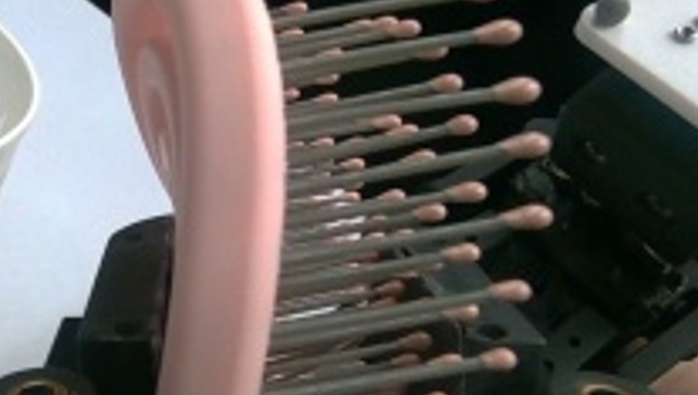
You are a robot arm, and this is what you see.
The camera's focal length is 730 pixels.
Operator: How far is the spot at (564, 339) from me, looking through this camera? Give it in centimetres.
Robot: 19.0
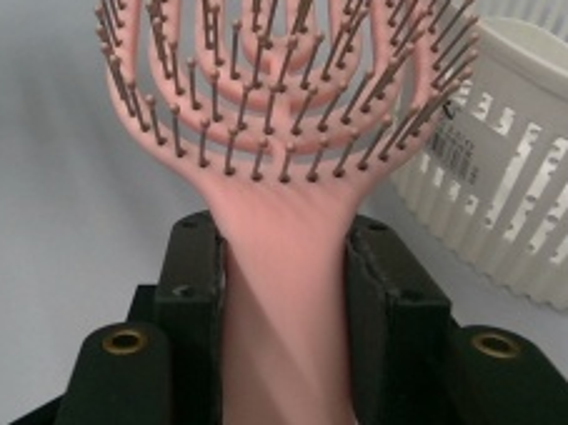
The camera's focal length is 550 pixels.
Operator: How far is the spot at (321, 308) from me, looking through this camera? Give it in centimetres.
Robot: 8.7
